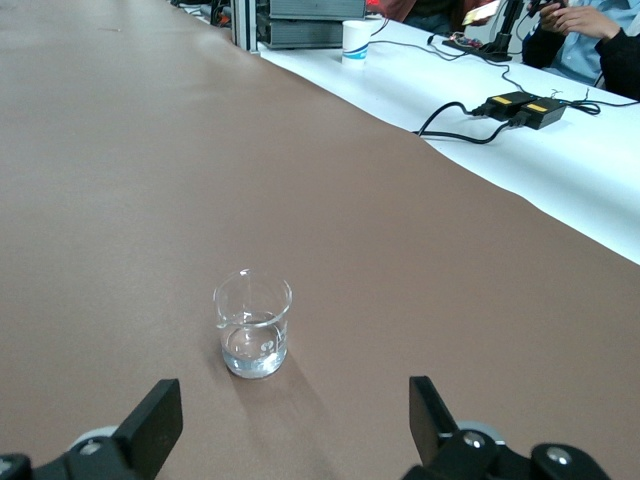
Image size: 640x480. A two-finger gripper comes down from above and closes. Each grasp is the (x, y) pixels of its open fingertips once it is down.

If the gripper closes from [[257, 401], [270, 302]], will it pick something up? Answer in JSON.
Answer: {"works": true}

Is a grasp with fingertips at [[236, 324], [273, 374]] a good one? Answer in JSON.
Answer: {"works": false, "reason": "slips"}

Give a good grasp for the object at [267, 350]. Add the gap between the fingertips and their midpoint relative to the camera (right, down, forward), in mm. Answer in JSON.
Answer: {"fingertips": [[219, 382], [287, 310]], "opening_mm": 73, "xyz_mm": [-46, 71, 269]}

